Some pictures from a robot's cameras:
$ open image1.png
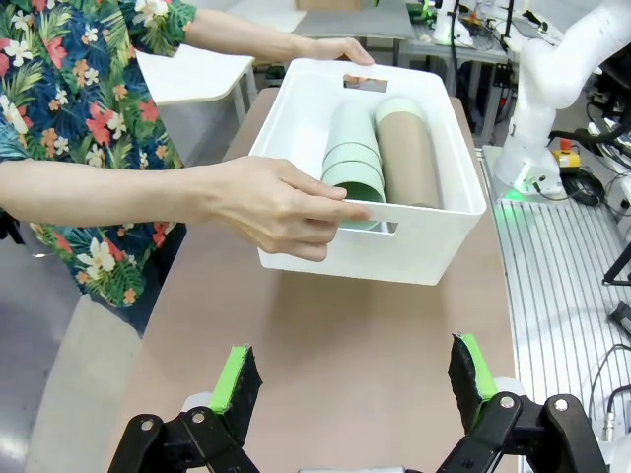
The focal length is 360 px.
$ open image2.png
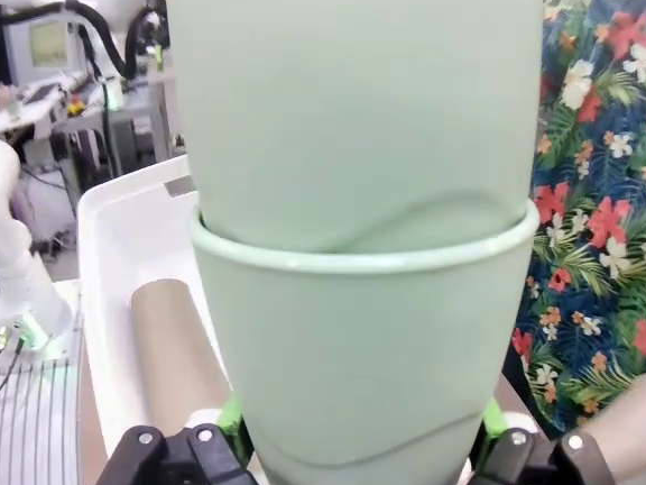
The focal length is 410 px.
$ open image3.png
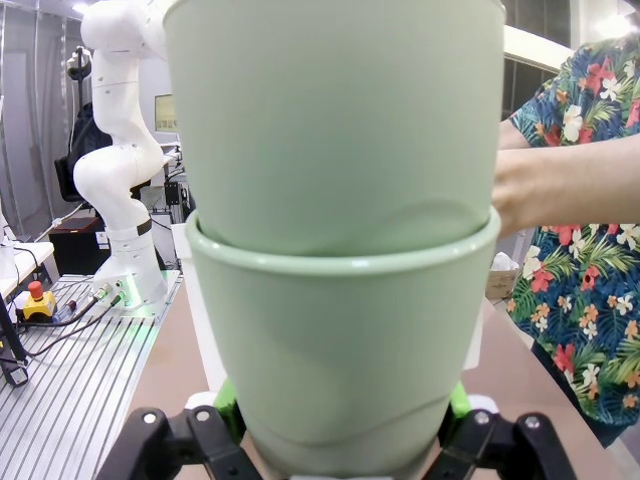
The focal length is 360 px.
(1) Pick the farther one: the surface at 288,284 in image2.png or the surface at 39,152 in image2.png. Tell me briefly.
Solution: The surface at 39,152 in image2.png, by depth.
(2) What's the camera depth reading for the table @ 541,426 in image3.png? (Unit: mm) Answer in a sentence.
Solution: It's about 76 millimetres away.
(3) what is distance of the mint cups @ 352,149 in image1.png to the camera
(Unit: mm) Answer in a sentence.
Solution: The camera is 452 millimetres from the mint cups @ 352,149 in image1.png.
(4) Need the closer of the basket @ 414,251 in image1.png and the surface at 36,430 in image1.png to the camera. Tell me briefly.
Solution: The basket @ 414,251 in image1.png.
